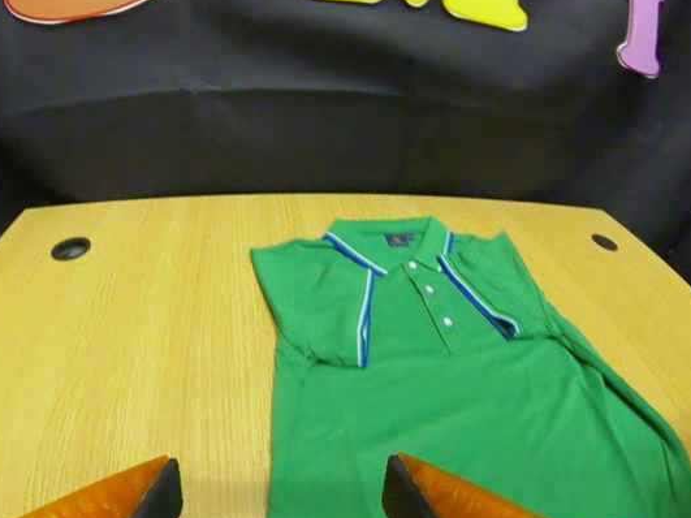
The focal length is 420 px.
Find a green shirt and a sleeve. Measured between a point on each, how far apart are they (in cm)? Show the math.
Green shirt: at (441, 370), depth ≈ 33.0 cm
Sleeve: at (320, 289), depth ≈ 41.5 cm
Difference in the image plane ≈ 12.6 cm
Depth difference = 41.5 - 33.0 = 8.5 cm
Straight-line distance = √(difference in the image plane² + depth difference²) = √(12.6² + 8.5²) = 15.2 cm
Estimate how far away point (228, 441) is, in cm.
27.5
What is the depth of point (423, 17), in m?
0.418
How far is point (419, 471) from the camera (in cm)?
12.6
